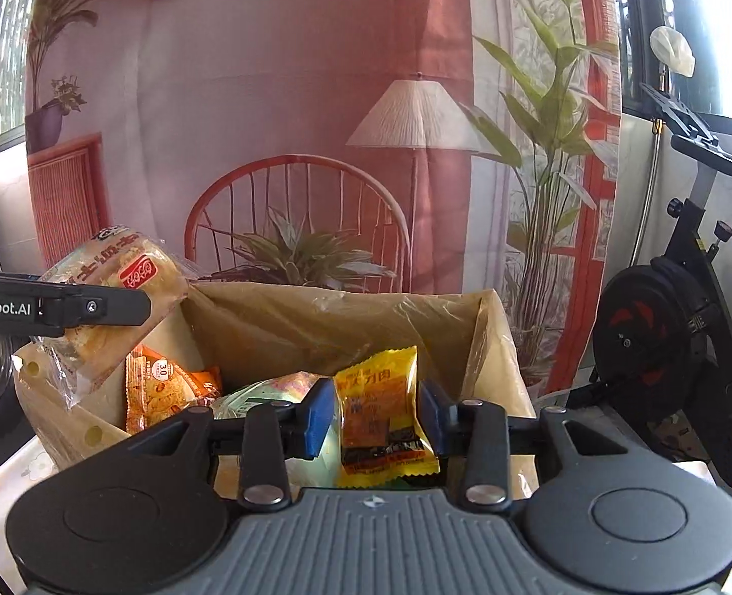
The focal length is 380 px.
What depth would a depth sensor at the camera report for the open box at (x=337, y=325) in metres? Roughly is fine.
~0.29 m

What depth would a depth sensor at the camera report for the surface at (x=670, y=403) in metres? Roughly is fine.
~0.78 m

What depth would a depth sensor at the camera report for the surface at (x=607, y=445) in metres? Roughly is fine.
~0.07 m

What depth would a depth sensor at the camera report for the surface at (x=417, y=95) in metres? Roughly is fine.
~0.56 m

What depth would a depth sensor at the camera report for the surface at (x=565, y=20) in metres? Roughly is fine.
~0.53 m

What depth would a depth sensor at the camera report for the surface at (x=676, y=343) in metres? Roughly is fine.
~0.74 m

